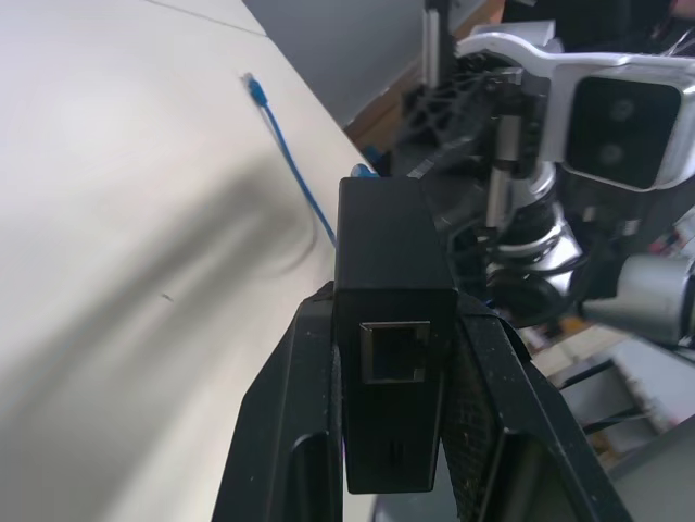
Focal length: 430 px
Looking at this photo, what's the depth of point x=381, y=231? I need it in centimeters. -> 8.6 centimeters
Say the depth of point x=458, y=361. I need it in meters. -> 0.072 meters
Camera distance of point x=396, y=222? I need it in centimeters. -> 8.8 centimeters
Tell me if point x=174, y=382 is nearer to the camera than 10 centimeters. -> no
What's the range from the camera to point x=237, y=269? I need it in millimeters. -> 258 millimeters
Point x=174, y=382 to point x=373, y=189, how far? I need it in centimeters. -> 13.3 centimeters
